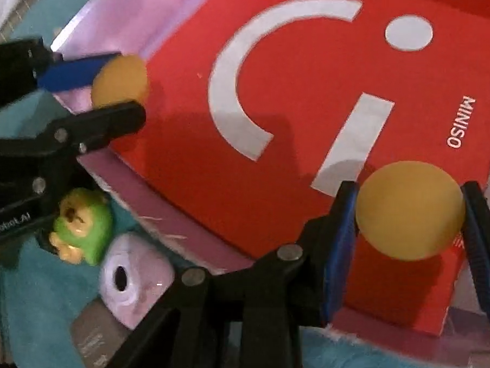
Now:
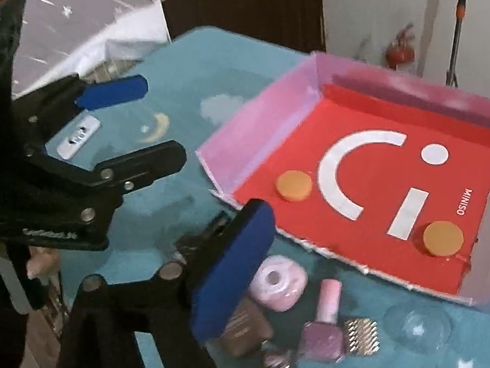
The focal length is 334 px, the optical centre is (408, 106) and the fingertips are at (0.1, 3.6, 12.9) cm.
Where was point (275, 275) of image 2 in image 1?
[122, 273]
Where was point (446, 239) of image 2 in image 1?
[422, 203]
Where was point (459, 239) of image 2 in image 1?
[451, 200]
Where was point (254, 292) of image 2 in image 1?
[104, 299]
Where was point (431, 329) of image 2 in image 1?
out of view
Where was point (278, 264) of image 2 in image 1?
[125, 254]
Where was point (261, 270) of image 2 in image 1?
[107, 264]
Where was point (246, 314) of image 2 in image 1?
[99, 334]
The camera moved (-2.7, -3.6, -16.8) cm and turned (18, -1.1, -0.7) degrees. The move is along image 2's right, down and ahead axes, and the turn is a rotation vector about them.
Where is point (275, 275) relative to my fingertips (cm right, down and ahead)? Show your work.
In image 1: (122, 273)
Lens distortion: too large to triangulate
Depth by eye ~ 24.4 cm
Right of the camera ~ -11.4 cm
Down from the camera ~ 14.5 cm
From the fingertips = (right, down, depth) - fingertips = (-11.4, 14.5, 24.4) - (0.1, 3.6, 12.9) = (-11.5, 10.9, 11.5) cm
Between the fingers? no
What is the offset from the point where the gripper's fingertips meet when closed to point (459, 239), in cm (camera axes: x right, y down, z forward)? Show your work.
In image 1: (451, 200)
Lens distortion: small
Without the rotation = (451, 200) rotated by (-18, 1.1, 0.7) degrees = (463, 330)
Parallax in y = 330 - 239 = 91 px
Pixels from centre = 330 - 106 = 224 px
Depth = (focal length * move down - pixels from centre * move ahead) / parallax = (334 * (-3.6) - 224 * (-16.8)) / 91 = (-1202.4 - (-3763.2)) / 91 = 2560.8 / 91 = 28.1 cm
Right of the camera ~ 4.7 cm
Down from the camera ~ 12.0 cm
From the fingertips = (right, down, depth) - fingertips = (4.7, 12.0, 28.1) - (0.1, 3.6, 12.9) = (4.6, 8.4, 15.2) cm
Between the fingers? no
